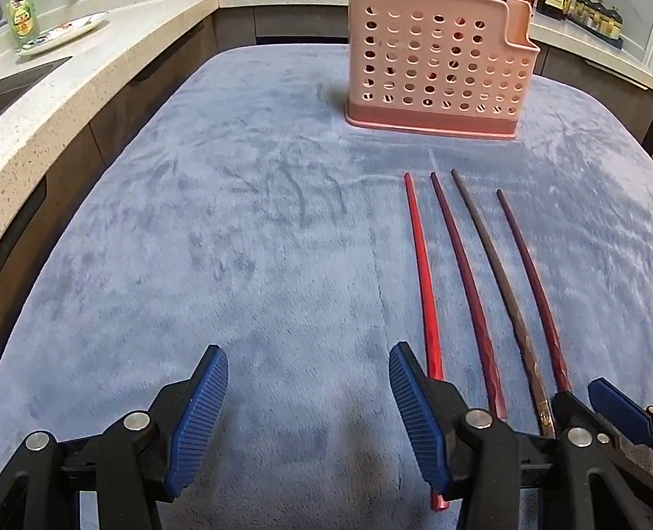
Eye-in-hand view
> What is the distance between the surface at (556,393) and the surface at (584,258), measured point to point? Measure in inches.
4.8 in
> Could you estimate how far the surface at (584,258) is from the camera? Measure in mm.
231 mm
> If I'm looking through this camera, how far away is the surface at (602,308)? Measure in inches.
8.0 in
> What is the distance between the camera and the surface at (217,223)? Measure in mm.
246 mm
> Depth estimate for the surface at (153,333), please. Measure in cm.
19.0 cm
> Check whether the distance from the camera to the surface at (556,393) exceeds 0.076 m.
yes
